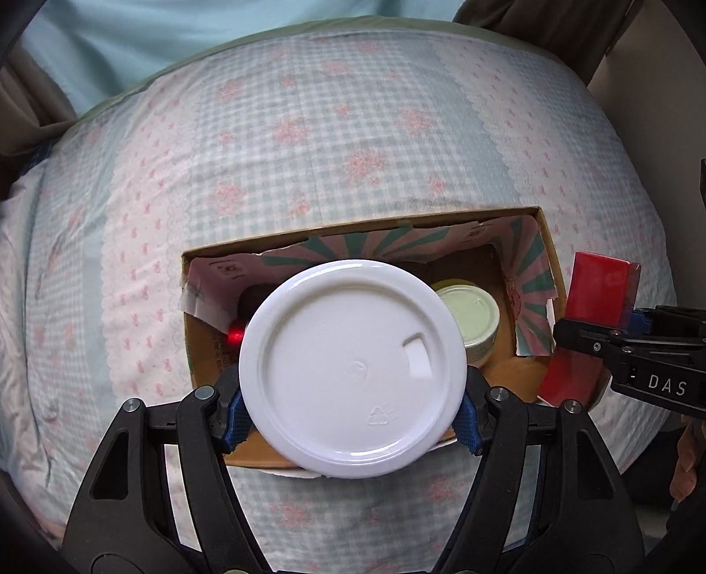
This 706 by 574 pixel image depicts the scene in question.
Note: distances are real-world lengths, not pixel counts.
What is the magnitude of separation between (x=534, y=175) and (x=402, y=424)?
0.39 metres

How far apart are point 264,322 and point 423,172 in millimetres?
287

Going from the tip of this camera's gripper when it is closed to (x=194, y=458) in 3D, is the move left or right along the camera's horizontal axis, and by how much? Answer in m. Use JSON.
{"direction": "left", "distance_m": 0.039}

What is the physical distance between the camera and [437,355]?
3.08 inches

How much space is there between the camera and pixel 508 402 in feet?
0.23

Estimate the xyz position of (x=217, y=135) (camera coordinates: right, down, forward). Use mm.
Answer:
(-193, -191, 316)

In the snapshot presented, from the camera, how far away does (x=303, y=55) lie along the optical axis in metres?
0.35

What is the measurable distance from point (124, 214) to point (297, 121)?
29.0 centimetres

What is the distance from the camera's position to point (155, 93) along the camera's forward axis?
0.33 m

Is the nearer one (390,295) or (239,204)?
(390,295)

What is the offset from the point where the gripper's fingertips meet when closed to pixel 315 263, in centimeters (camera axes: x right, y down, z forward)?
(-3.4, -4.1, 11.4)

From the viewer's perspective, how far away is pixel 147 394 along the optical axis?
0.24 m

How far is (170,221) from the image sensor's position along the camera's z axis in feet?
0.95

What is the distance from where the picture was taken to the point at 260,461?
15.6cm

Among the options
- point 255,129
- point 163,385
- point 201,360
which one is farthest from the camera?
point 255,129

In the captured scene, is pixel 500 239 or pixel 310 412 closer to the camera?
pixel 310 412

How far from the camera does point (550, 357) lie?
20.1 cm

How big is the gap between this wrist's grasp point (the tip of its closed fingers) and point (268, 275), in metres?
0.14

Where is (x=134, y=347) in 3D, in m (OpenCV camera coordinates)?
(-0.279, 0.099, 0.252)

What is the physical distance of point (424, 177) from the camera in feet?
1.00

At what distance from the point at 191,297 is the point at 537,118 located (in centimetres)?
55.8

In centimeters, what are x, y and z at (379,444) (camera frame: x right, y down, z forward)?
(0.8, 5.3, 7.0)

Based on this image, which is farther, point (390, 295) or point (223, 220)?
point (223, 220)

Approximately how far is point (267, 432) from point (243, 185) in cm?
29.7

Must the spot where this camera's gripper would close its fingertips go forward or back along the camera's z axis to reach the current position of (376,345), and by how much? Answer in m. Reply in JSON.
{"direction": "back", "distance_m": 0.052}

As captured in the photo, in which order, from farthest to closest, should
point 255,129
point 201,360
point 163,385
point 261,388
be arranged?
point 255,129, point 163,385, point 201,360, point 261,388

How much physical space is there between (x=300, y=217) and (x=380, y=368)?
24.1 cm
